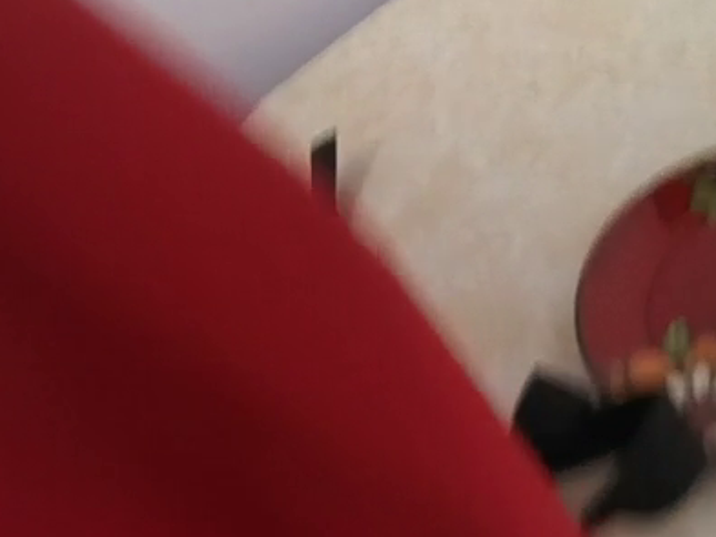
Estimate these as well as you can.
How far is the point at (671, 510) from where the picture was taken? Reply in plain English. Somewhere near 0.333 metres.
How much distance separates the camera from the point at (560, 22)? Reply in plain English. About 0.574 metres.
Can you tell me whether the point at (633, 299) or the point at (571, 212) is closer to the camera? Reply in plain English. That would be the point at (633, 299).
